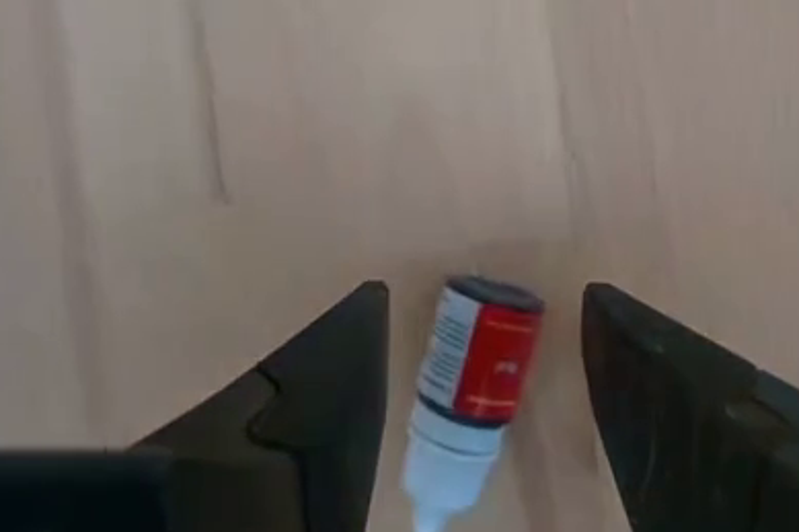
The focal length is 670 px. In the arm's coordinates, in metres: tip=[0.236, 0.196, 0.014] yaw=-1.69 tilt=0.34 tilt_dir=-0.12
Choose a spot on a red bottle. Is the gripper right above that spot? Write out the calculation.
Red bottle: pixel (477, 370)
Going straight down, the gripper lands at: (497, 308)
Gap right in the picture ~ -0.003 m
Gap up in the picture ~ -0.010 m
Picture right, in the arm's axes = (cos(yaw), sin(yaw)) = (cos(-1.69), sin(-1.69)) = (-0.119, -0.993)
Picture up, in the arm's axes = (-sin(yaw), cos(yaw)) = (0.993, -0.119)
Move = gap right * picture right + gap up * picture up = -0.003 * (-0.119, -0.993) + (-0.010) * (0.993, -0.119) = (-0.010, 0.004) m
Target = tip + move = (0.236, 0.196) + (-0.010, 0.004) = (0.226, 0.200) m
Length of the move = sqrt((-0.010)**2 + 0.004**2) = 0.011 m
Lined up (within 0.02 m)? 0.011 < 0.02, so yes
